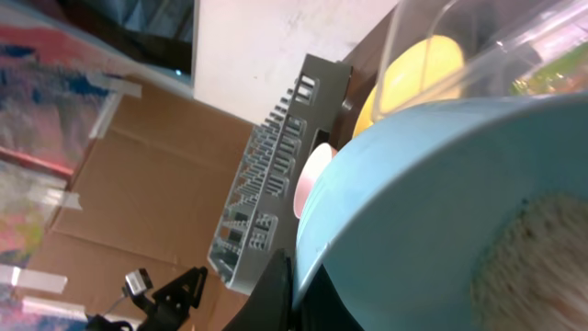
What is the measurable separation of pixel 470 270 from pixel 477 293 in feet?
0.039

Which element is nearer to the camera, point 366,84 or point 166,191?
point 366,84

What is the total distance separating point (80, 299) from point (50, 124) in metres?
0.595

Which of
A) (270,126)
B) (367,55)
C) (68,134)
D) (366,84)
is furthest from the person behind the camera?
(68,134)

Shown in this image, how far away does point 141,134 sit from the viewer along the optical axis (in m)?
1.086

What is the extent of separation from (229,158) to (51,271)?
26.66 inches

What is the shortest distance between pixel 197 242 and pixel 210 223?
78mm

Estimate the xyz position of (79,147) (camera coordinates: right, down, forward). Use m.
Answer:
(-0.737, -0.058, 1.028)

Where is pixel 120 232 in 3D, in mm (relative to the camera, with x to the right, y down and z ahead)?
(-583, 232, 1013)

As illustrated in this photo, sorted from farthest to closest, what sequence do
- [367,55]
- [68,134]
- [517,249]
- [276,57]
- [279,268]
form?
[68,134], [276,57], [367,55], [517,249], [279,268]

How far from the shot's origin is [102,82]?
1.089m

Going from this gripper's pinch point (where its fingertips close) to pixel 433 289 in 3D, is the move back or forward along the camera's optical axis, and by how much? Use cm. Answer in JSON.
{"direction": "forward", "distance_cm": 5.4}

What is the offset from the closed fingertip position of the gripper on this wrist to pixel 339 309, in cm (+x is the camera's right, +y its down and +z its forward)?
(1.1, -0.3, -3.0)

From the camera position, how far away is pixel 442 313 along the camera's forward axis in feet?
0.489

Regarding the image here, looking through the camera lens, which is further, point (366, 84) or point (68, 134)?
point (68, 134)

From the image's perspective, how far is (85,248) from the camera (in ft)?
3.215

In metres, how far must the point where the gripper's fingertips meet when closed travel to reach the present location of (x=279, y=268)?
0.015

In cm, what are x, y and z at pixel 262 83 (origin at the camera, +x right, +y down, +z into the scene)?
(-8.9, -24.8, 91.5)

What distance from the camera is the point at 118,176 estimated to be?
104.0cm

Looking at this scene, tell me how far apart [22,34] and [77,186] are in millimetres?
575

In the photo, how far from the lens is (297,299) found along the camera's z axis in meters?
0.068

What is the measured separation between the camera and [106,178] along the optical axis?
103.0 cm

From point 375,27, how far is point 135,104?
2.990 feet

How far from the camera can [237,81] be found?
95.7cm

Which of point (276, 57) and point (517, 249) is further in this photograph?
point (276, 57)

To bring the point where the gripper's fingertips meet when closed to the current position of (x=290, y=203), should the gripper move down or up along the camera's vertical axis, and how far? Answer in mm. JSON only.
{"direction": "down", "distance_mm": 34}

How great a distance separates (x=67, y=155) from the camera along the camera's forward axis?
1014 mm
